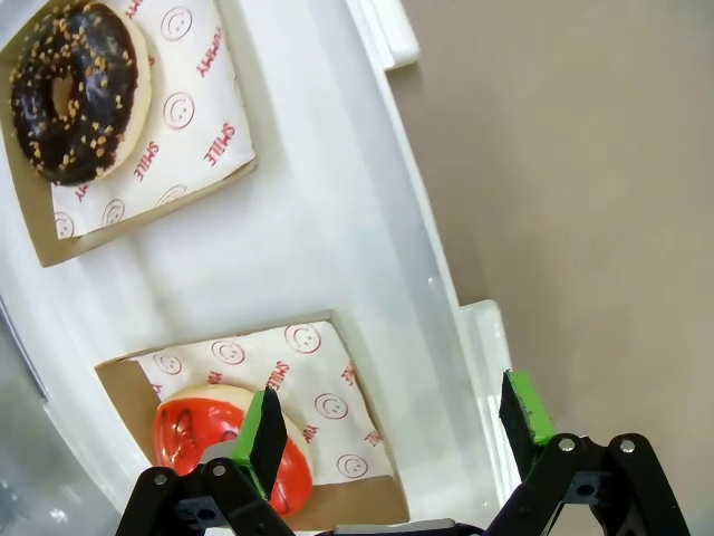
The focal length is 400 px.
**what depth is the red-iced donut at [186, 432] at
Answer in cm. Digits only.**
18.6

**I want to know how far the brown card holder at [112, 384] is from the camera. Answer in cm. Digits only.**
19.1

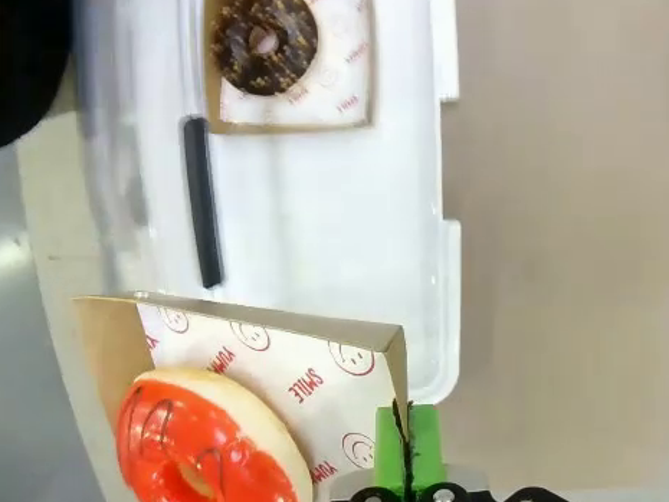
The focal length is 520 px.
**what depth is the red-glazed donut at [197, 446] at
Answer in cm. Digits only.**
15.9

**I want to know how far the surface at [210, 427] is from the camera. Answer in cm. Digits only.**
15.6

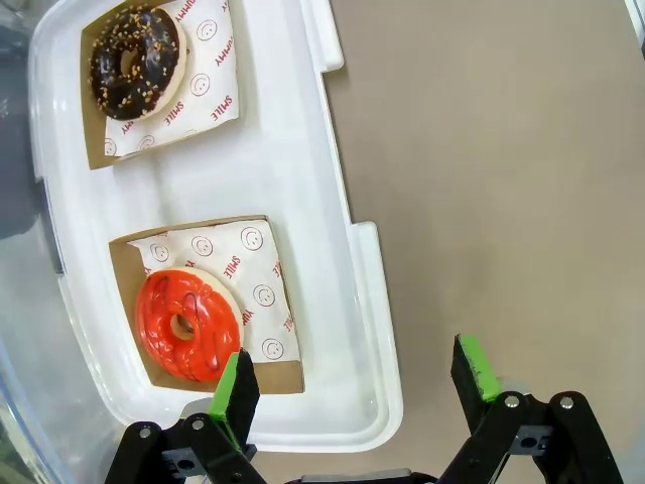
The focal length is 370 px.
**what depth is the red donut at [186, 325] at
Answer in cm. Digits only.**
26.1

**I want to know how far the surface at [222, 358] is from the camera. Answer in cm. Digits only.**
25.1

